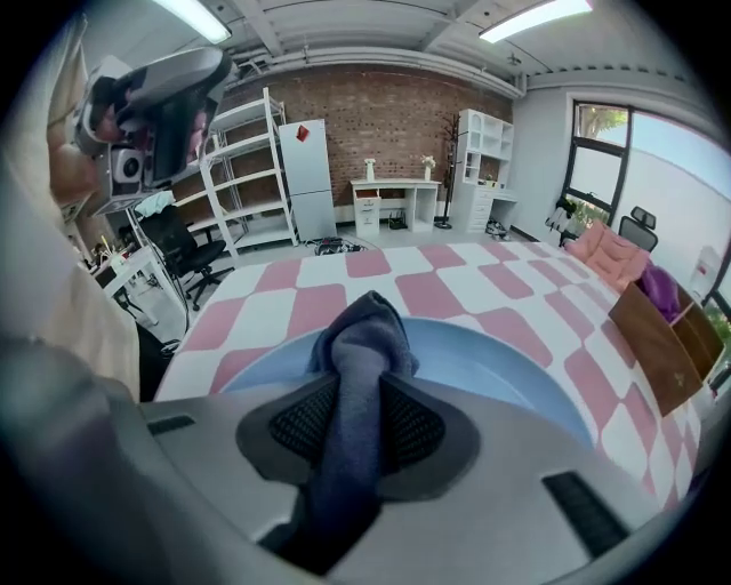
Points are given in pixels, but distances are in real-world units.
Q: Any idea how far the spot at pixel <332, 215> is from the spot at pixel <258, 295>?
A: 7.1 feet
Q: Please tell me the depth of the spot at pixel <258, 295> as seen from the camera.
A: 0.7 feet
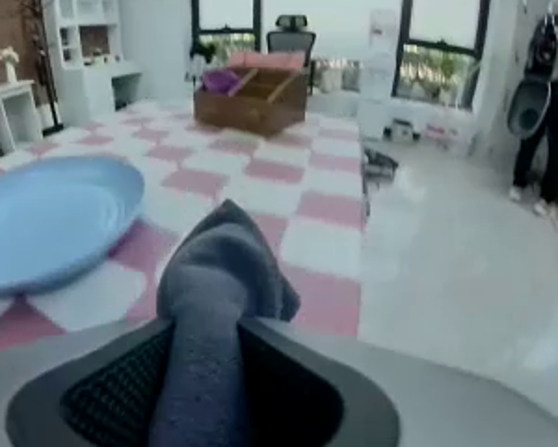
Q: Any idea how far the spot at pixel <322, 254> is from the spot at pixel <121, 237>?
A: 0.6 feet
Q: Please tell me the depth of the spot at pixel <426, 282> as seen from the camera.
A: 4.6 feet
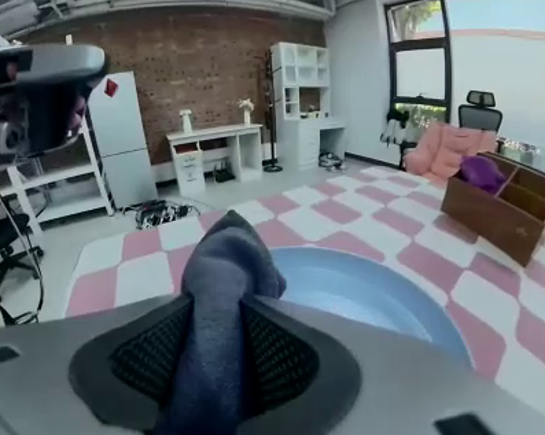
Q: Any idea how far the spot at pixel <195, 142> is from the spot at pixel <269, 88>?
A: 5.0 feet
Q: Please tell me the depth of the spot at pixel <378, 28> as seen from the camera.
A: 7.6 feet
